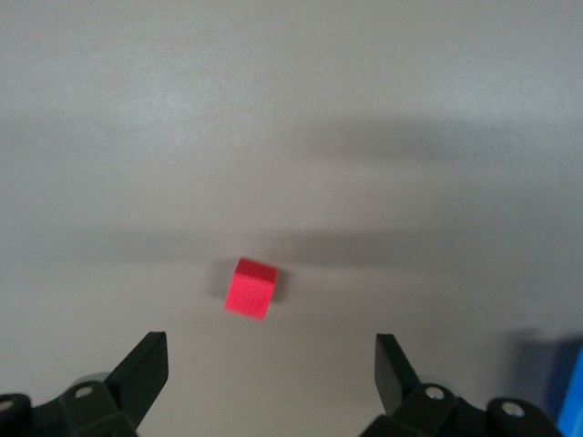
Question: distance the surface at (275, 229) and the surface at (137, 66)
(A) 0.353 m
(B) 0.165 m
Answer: B

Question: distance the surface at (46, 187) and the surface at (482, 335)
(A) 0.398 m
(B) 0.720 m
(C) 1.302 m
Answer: A

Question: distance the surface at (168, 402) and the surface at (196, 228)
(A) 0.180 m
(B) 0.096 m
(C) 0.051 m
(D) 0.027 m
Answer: A

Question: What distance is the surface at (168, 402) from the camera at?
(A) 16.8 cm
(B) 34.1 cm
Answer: B

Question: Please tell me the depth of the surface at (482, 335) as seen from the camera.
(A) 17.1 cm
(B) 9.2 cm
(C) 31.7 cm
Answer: C

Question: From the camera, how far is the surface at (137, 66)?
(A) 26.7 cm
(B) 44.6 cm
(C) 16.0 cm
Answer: A

